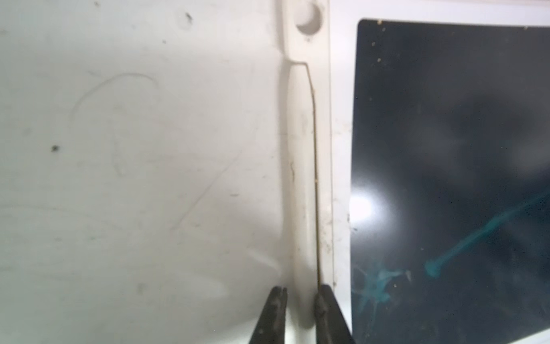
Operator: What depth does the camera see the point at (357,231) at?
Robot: About 9.9 cm.
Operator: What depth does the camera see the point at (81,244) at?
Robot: About 8.6 cm.
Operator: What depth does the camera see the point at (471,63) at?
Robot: About 8.7 cm.
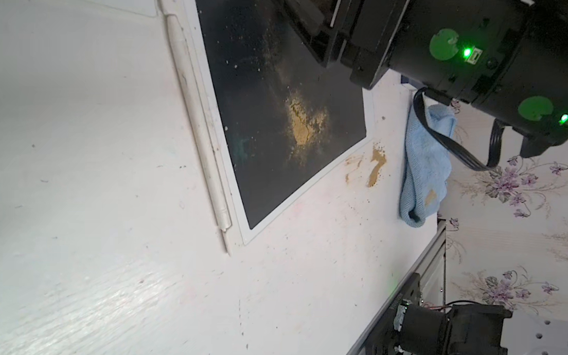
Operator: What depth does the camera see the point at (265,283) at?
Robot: About 26.2 cm.
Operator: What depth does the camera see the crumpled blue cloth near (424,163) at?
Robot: About 51.1 cm.
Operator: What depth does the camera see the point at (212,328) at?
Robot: About 22.0 cm.
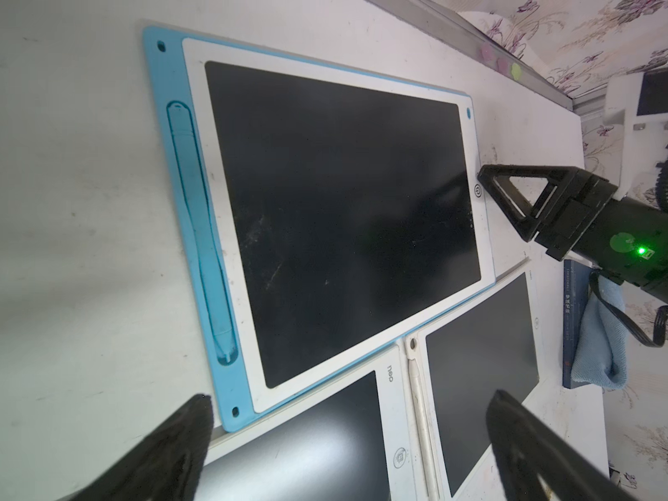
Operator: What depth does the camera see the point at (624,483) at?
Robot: About 56.7 cm.
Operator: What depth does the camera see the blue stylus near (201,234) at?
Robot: About 14.7 cm.
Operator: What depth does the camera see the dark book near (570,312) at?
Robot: About 41.8 cm.
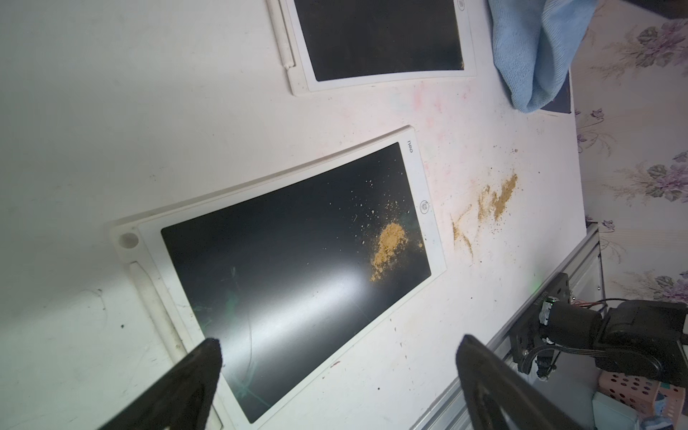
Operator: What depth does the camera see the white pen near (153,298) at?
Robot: About 14.5 cm.
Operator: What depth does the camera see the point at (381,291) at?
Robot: About 23.4 cm.
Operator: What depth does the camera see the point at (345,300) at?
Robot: About 21.4 cm.
